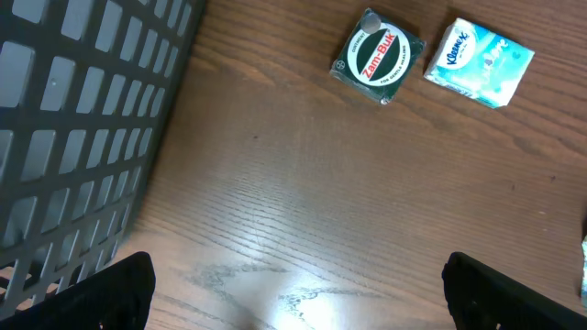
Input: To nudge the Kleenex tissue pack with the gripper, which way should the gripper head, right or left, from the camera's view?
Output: right
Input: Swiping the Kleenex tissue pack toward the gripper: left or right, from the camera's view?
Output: left
